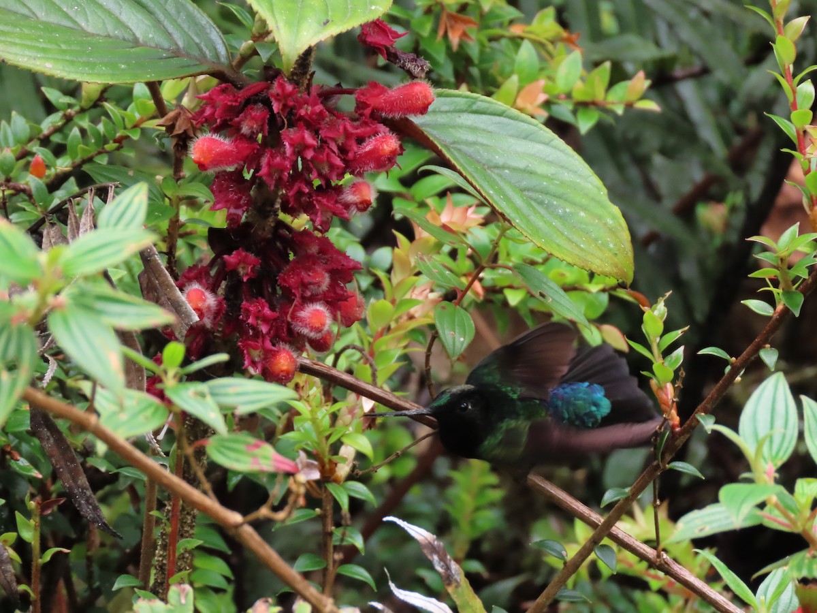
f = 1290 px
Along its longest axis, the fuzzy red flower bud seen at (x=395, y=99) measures 2.7 cm.
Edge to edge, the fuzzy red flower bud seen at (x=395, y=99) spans 1.0 cm.
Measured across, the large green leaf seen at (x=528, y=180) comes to 3.4 cm.
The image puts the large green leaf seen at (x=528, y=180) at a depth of 46.7 cm.
